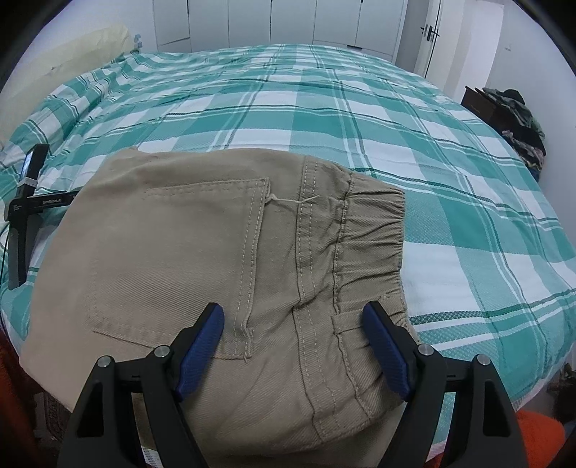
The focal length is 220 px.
Compared with the point at 176,358, is the point at 459,166 closer to the camera?
=> Nope.
More than 10cm between the camera and the green-and-white checked bed cover located at 468,179?
=> Yep.
From the camera, how far is the beige pants located at 202,252? Give it in centimetres.
=> 12.8cm.
